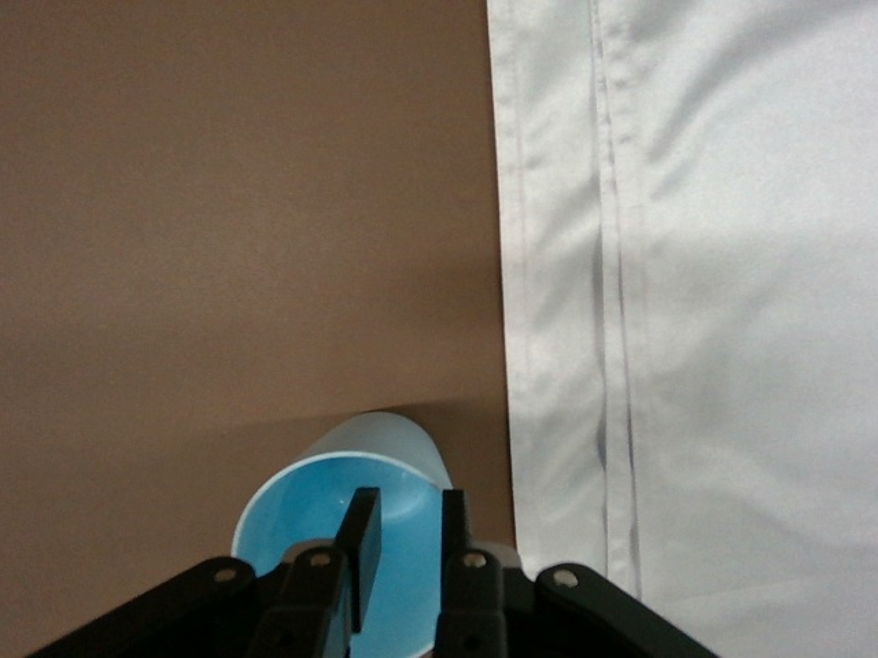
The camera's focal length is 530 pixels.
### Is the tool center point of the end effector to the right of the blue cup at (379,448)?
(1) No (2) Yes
(2) Yes

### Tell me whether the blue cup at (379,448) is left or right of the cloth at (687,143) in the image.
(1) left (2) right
(1) left

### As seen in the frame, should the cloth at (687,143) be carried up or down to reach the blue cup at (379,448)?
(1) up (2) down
(2) down

